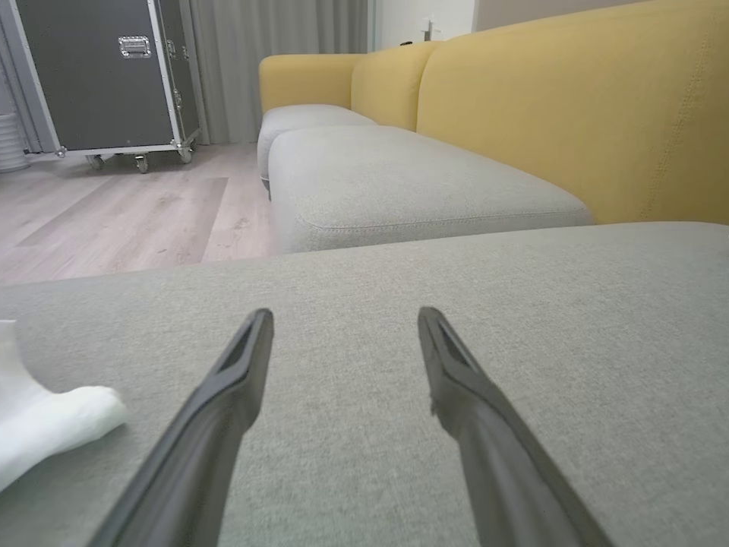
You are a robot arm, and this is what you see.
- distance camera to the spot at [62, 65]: 1.926 m
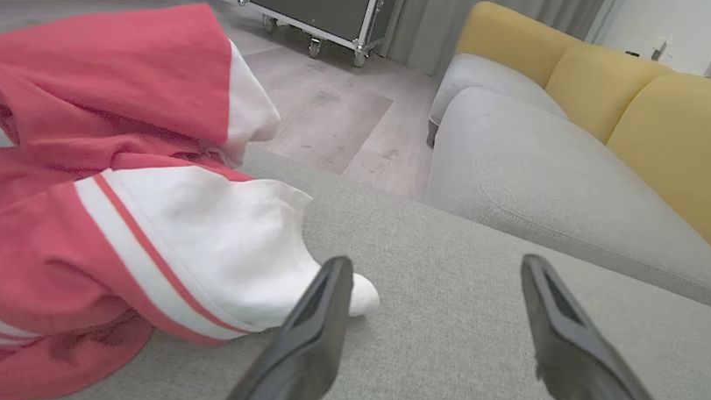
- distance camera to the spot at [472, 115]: 1.162 m
